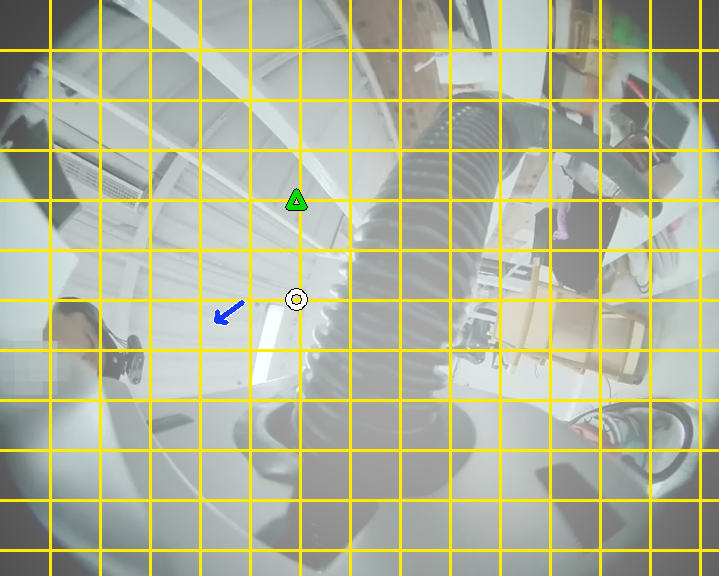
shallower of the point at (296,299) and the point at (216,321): the point at (216,321)
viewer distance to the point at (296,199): 2.8 ft
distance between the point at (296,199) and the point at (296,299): 5.9 ft
